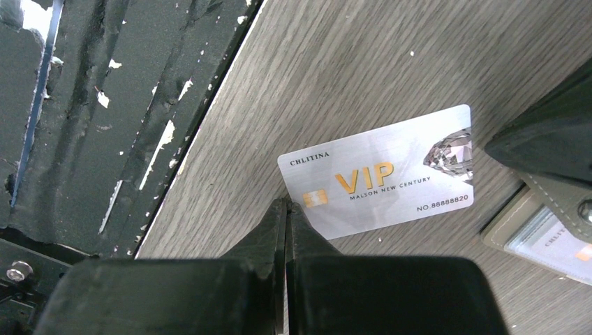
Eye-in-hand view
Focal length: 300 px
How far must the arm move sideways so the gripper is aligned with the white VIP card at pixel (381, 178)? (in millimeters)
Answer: From here, 45 mm right.
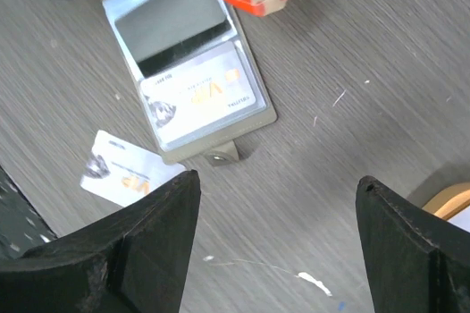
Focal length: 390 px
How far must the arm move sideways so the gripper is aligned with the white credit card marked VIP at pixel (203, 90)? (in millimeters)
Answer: From here, 62 mm left.
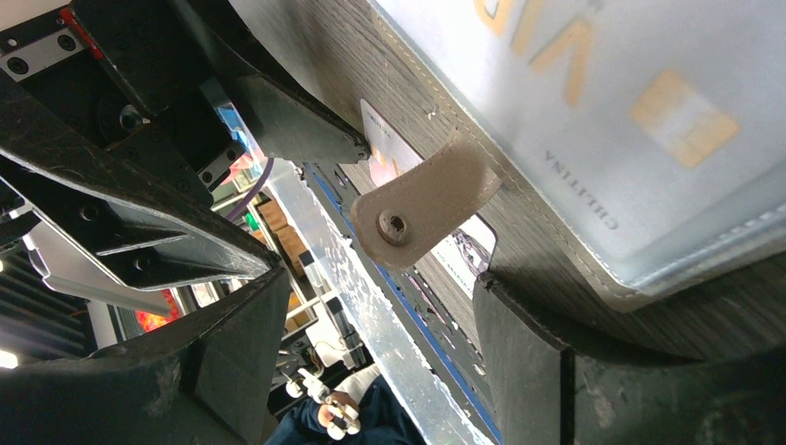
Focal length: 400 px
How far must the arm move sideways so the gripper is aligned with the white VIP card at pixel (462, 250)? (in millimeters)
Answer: From here, 32 mm right.
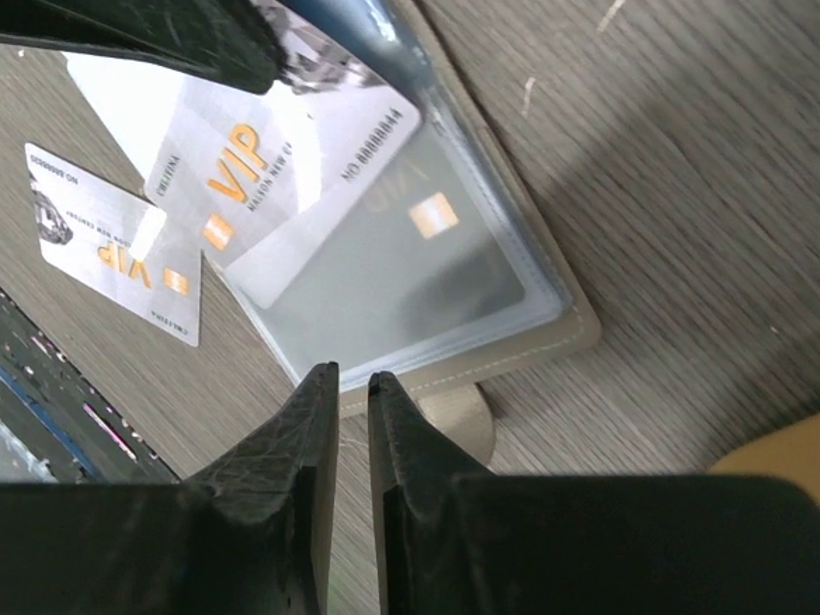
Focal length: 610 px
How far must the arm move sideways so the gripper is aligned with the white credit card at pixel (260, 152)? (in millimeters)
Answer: From here, 24 mm left.
